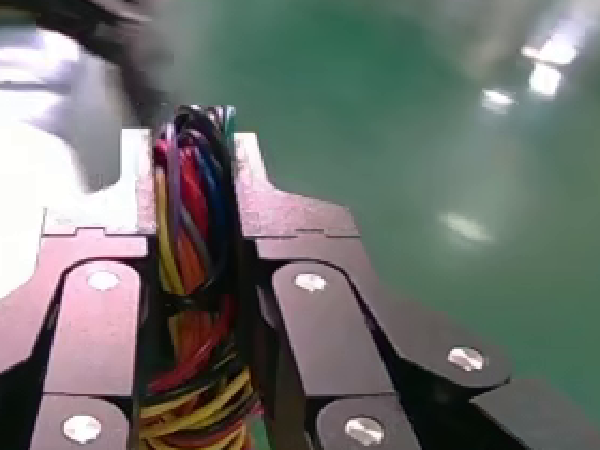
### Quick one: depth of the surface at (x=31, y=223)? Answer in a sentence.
Measured from the camera, the surface at (x=31, y=223) is 1.07 meters away.

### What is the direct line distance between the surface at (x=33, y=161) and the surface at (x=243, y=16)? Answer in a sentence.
Measured in 3D, the distance from the surface at (x=33, y=161) to the surface at (x=243, y=16) is 2.27 meters.

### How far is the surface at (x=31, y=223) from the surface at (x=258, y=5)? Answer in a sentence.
Between the surface at (x=31, y=223) and the surface at (x=258, y=5), the distance is 2.51 meters.

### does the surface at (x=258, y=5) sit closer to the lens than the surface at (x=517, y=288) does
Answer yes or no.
No

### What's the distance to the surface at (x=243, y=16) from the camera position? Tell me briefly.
The surface at (x=243, y=16) sits 3.33 meters from the camera.

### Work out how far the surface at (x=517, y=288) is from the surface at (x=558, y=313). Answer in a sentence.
A straight line from the surface at (x=517, y=288) to the surface at (x=558, y=313) would be 0.11 meters long.

